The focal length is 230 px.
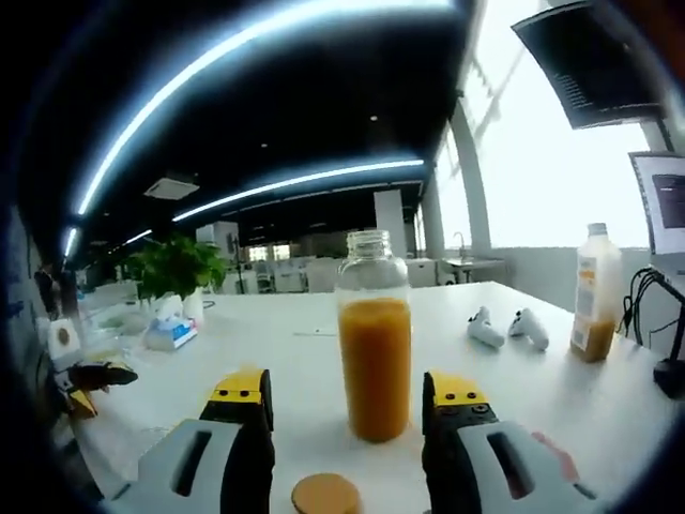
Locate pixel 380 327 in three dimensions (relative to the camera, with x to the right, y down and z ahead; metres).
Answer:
(0.022, 0.050, 0.173)

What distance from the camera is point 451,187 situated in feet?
10.146

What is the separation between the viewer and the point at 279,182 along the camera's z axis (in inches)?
159.60

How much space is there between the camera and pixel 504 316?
479 mm

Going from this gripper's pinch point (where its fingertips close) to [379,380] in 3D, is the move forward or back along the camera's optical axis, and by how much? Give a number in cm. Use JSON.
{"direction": "forward", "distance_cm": 5.0}

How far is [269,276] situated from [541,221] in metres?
4.843

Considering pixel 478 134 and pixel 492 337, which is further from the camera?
pixel 478 134

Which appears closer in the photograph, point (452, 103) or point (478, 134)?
point (478, 134)

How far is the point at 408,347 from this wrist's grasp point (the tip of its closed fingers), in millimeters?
71

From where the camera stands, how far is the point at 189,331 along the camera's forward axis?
47.9 centimetres

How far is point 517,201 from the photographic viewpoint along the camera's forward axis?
1.296 metres

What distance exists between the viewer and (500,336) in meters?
0.329

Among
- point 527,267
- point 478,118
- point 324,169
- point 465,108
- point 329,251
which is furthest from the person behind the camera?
point 329,251

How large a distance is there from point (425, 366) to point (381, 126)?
3444 mm

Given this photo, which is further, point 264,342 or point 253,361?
point 264,342

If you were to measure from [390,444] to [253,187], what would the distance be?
4.833 m

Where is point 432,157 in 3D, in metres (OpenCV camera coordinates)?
(1.584, -2.081, 3.935)

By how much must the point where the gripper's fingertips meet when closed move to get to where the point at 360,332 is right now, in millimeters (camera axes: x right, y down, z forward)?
(-5, 0, 48)

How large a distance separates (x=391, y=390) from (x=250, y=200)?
17.808 ft

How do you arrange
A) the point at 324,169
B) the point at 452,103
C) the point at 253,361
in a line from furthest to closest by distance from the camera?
the point at 324,169 → the point at 452,103 → the point at 253,361

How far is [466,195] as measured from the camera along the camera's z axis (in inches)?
95.79

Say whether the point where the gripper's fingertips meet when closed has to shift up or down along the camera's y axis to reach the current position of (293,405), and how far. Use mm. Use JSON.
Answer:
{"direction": "down", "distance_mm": 130}

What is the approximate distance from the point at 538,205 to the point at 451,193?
223.0 centimetres

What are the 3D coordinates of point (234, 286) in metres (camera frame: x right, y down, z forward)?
(-2.377, 0.465, 4.138)

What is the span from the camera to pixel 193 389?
25.7 centimetres

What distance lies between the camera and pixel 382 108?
250.7 cm

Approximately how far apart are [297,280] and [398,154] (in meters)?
3.126
